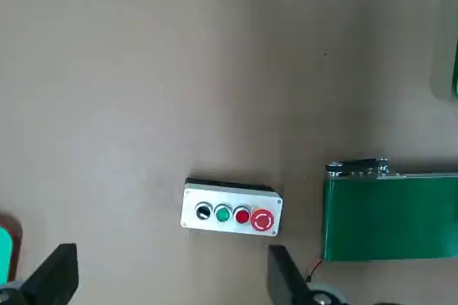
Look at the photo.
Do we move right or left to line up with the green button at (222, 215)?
From what I can see, right.
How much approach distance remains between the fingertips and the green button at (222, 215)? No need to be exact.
38 centimeters.
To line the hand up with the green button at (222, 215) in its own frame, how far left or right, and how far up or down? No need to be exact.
Move 5 centimeters to the right and 12 centimeters down.
